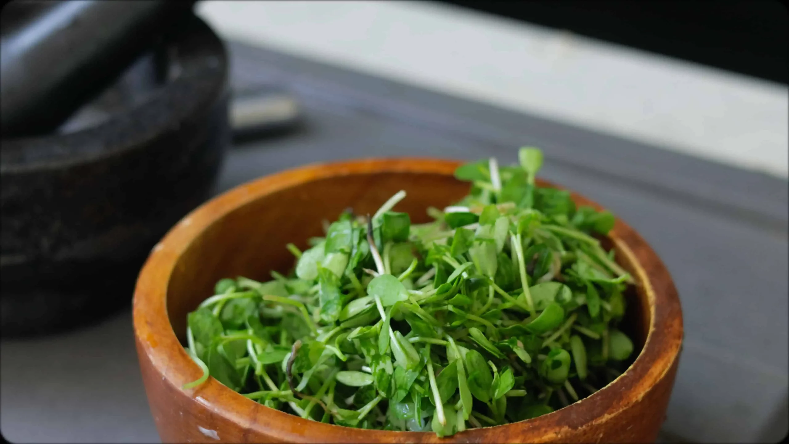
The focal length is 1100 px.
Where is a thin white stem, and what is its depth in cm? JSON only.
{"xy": [522, 269], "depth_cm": 31.7}
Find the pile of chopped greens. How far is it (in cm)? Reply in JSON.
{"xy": [431, 313], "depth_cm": 30.5}
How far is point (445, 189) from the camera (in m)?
0.39
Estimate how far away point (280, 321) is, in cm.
34.5
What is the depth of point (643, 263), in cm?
34.1
